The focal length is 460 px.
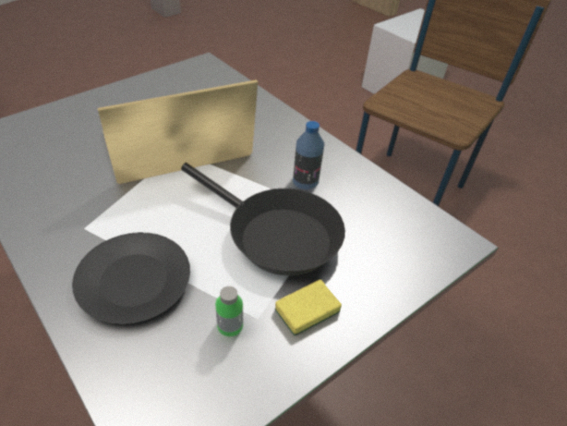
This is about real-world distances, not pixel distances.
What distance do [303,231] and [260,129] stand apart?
402 mm

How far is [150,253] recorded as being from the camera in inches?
36.74

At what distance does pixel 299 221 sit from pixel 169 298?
13.44 inches

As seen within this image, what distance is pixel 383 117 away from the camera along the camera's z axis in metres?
1.85

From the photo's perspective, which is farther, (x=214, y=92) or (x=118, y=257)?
(x=214, y=92)

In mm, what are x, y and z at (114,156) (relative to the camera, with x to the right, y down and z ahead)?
(-379, -127, 1022)

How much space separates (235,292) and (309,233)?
0.29 m

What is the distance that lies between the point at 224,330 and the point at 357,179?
537 mm

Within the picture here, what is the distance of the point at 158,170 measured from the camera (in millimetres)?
1108

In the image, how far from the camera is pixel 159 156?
1.08 m

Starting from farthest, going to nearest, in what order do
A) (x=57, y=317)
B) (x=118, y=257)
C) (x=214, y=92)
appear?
(x=214, y=92), (x=118, y=257), (x=57, y=317)

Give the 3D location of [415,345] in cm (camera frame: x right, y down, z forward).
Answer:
(46.0, 46.3, 162.8)

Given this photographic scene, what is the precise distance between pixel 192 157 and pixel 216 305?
0.47m

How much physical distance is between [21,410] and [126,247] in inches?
33.33

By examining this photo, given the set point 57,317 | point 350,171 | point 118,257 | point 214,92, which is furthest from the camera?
point 350,171

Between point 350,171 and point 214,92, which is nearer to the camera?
point 214,92

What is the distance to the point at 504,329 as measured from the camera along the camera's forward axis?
5.582 ft

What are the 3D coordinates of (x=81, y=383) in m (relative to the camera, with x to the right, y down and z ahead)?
(-0.334, 0.282, 0.730)

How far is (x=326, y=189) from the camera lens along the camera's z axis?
1.12 metres

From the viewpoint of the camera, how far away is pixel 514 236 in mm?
2051

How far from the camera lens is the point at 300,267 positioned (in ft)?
3.07

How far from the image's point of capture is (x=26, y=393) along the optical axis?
139.9 centimetres

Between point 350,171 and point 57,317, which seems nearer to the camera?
point 57,317
